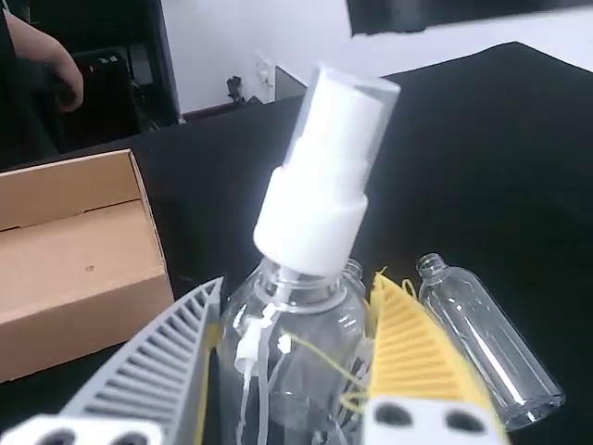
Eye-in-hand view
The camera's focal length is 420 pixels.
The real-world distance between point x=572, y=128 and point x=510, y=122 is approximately 73 mm.
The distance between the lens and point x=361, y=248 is 359 mm.
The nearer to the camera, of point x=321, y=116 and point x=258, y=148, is point x=321, y=116.
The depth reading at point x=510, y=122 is 534 mm.
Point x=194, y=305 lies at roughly 108 mm from the camera.
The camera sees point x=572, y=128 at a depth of 521 mm.
